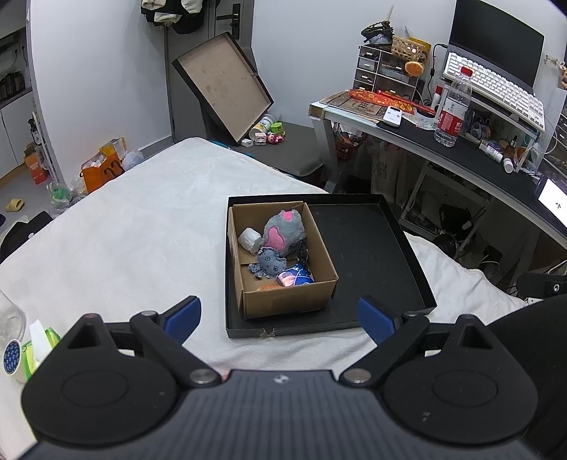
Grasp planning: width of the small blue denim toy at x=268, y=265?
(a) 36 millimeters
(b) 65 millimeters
(b) 65 millimeters
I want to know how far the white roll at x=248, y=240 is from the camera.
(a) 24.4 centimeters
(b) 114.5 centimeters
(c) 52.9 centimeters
(c) 52.9 centimeters
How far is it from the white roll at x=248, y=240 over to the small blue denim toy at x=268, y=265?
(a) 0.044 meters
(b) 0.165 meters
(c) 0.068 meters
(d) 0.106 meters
(c) 0.068 meters
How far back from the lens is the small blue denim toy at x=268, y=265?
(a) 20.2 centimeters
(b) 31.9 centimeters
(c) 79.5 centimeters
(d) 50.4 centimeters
(d) 50.4 centimeters
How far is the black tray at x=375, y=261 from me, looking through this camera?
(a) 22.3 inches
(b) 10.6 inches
(a) 22.3 inches
